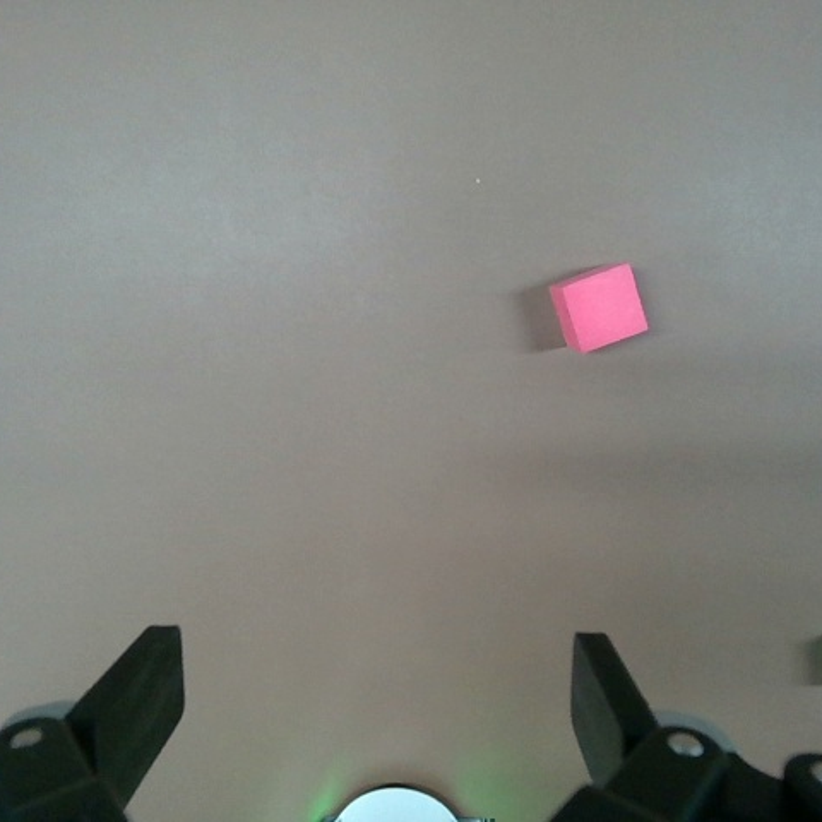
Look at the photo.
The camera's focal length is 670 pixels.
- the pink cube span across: 67 mm
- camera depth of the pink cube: 555 mm
